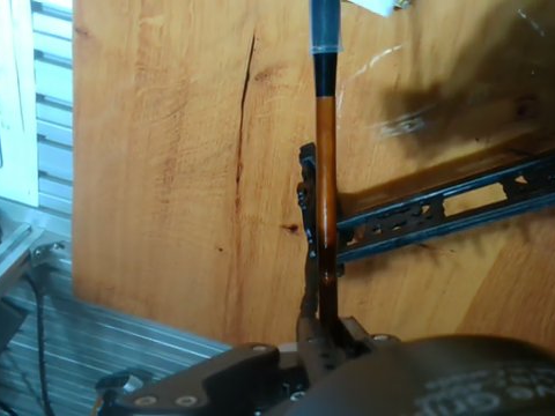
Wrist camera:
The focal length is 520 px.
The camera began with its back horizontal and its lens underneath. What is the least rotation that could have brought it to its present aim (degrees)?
32

